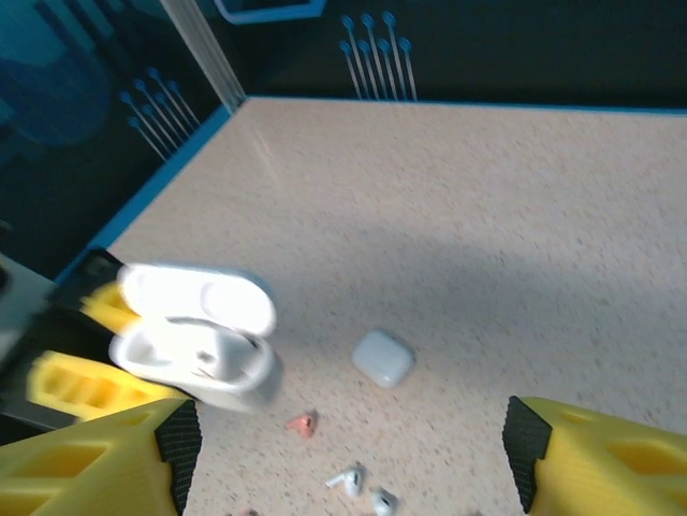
distance camera the open case at (199, 335)
Answer in a sentence.
The range from the camera to the open case at (199, 335) is 14 centimeters.
If I'm looking through this camera, how far away is the point at (224, 175)? Answer in a sentence.
The point at (224, 175) is at a depth of 73 centimeters.
How far would I have to move to get from the open case at (199, 335) to the pink earbud at (302, 424) in a straight line? Answer in a sentence.
The open case at (199, 335) and the pink earbud at (302, 424) are 29 centimeters apart.
I'm wondering how far the small closed pale case at (383, 357) is from the point at (456, 120). Answer in a sentence.
As the crow flies, the point at (456, 120) to the small closed pale case at (383, 357) is 39 centimeters.
Less than 60 centimeters between the lens and the small closed pale case at (383, 357)?
Yes.
Which is the more faraway one, the speckled table at (515, 215) or the pink earbud at (302, 424)? Answer in a sentence.
From the camera's viewpoint, the farther of the speckled table at (515, 215) and the pink earbud at (302, 424) is the speckled table.
